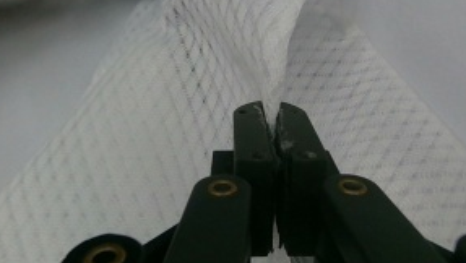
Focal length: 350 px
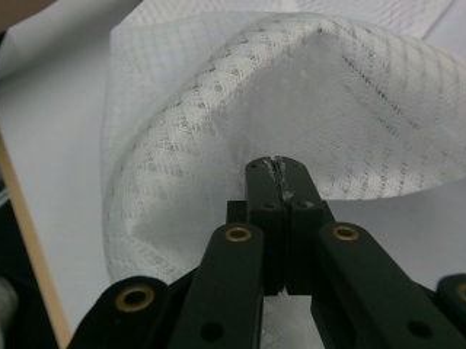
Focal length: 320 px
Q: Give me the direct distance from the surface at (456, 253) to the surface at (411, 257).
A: 2.0 cm
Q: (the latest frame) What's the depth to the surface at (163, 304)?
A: 5.7 cm
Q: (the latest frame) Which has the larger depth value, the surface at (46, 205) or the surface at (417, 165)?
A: the surface at (46, 205)
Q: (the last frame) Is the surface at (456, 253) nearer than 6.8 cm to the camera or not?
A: no
